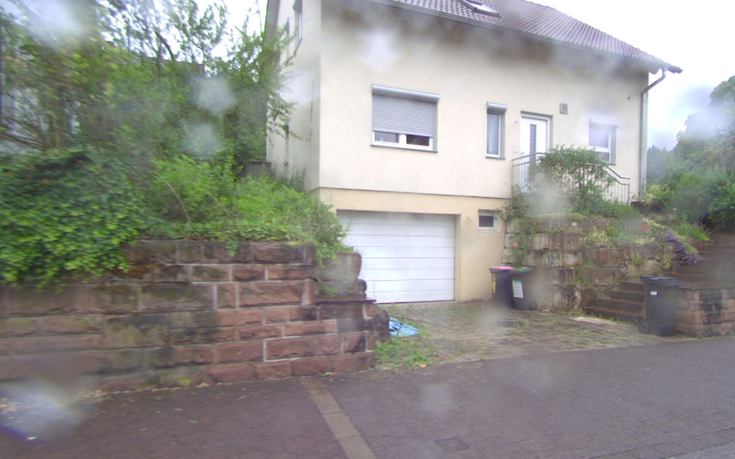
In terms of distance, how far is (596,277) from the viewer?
9.35 meters

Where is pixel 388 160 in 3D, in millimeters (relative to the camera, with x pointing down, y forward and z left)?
(-1551, 10496, -498)

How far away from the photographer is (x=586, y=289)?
9262mm

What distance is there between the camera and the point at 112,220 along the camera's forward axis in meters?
4.40

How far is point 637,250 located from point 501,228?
322 centimetres

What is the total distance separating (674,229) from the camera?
10.6 meters

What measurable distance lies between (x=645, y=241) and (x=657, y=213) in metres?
3.95

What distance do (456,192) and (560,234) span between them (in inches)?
106

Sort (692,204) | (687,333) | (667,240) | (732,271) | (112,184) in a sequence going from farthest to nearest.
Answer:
(692,204) > (667,240) > (732,271) > (687,333) > (112,184)

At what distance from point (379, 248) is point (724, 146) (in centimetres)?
1005

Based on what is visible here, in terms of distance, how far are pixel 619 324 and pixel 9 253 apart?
894cm

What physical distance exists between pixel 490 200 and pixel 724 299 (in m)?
5.43

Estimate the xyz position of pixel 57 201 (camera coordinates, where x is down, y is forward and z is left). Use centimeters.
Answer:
(-24, 432, 287)

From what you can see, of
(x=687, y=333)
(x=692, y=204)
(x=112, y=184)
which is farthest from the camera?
(x=692, y=204)

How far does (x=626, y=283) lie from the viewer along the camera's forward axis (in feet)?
30.6

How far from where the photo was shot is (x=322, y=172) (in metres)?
9.97

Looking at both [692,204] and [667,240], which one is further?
[692,204]

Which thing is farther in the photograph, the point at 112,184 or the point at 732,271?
the point at 732,271

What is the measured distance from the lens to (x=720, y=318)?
287 inches

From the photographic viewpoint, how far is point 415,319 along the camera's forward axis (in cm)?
905

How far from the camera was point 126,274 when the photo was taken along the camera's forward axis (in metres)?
4.36

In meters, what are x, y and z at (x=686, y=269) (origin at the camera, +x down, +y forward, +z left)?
(0.87, 9.78, -7.23)
